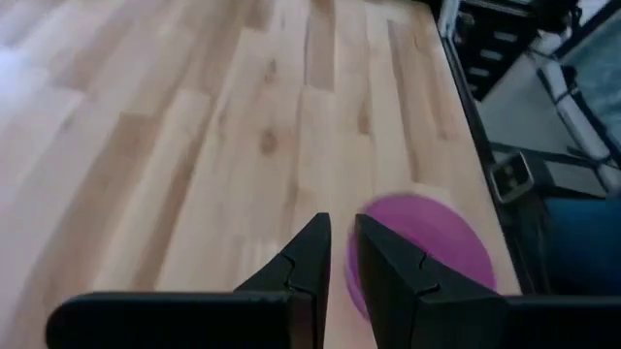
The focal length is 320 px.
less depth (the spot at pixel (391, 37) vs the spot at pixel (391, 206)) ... spot at pixel (391, 206)
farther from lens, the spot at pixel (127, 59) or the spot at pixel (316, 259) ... spot at pixel (127, 59)
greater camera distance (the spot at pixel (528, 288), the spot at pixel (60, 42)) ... spot at pixel (60, 42)
